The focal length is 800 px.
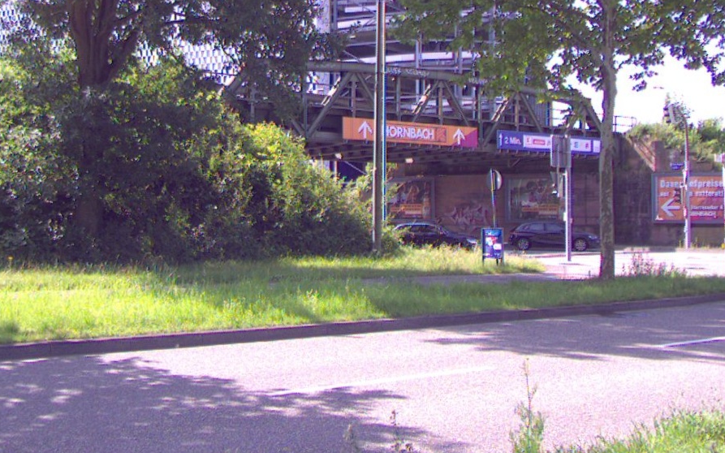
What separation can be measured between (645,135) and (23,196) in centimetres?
3969

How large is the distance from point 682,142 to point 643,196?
3.71m

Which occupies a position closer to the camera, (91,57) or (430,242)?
(91,57)

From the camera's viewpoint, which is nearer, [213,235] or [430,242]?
[213,235]

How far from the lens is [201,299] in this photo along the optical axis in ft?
37.1

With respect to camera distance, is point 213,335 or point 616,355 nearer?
point 616,355

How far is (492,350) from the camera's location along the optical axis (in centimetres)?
974

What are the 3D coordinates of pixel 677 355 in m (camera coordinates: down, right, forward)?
(1.34, 3.35, 9.51)

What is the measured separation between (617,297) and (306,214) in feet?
40.8

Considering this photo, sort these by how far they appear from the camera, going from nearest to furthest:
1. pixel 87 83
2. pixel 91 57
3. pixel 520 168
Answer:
1. pixel 87 83
2. pixel 91 57
3. pixel 520 168

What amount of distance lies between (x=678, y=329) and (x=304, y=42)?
42.3 feet

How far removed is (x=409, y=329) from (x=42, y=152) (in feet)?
41.1

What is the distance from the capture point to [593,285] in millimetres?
16652

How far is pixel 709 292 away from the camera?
18260 millimetres

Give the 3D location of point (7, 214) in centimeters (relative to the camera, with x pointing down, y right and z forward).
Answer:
(-30, -993, 2116)

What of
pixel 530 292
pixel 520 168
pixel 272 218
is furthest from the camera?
pixel 520 168

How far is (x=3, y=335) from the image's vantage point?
8597mm

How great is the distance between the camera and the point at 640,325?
12245mm

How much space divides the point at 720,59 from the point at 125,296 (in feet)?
53.4

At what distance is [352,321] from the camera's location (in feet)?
38.4

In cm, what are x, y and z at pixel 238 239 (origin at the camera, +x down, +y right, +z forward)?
(40, -381, 2418)

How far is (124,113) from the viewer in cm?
2192

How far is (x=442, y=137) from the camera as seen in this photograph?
4265 centimetres
